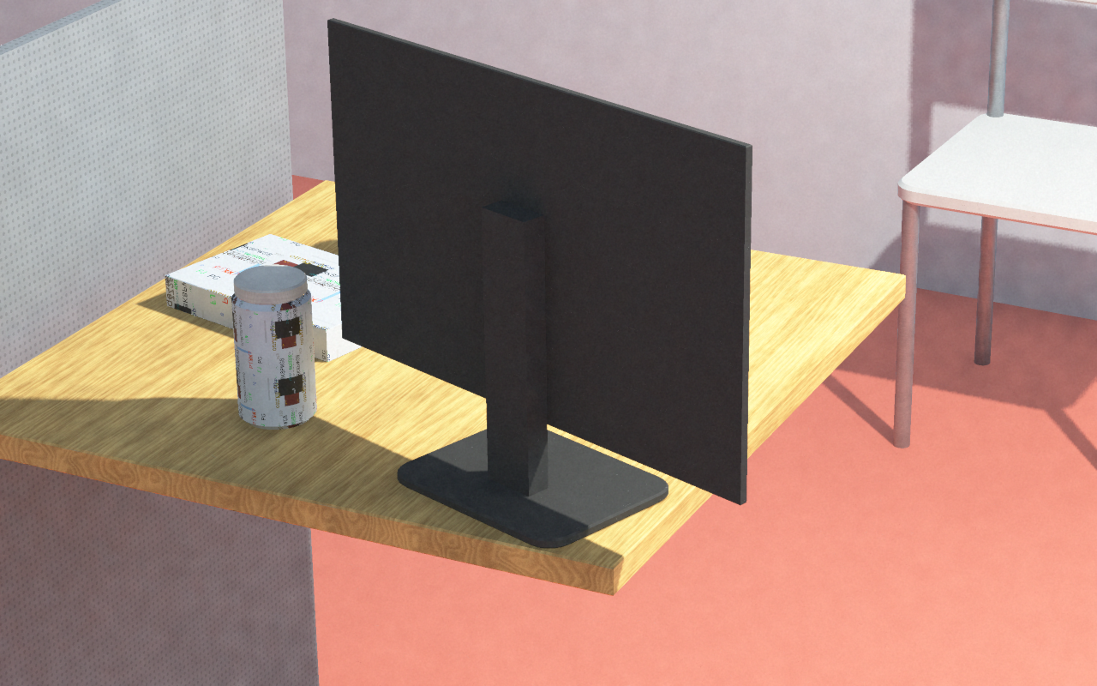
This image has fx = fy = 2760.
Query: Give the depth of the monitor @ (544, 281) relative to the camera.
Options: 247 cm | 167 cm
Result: 247 cm
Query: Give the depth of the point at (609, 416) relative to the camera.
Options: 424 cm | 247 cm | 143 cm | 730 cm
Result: 247 cm
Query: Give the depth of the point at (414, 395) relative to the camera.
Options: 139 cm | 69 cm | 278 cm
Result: 278 cm
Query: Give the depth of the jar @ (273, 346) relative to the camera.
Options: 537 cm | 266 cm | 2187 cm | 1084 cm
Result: 266 cm
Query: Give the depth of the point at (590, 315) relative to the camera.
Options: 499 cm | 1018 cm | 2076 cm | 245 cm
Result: 245 cm
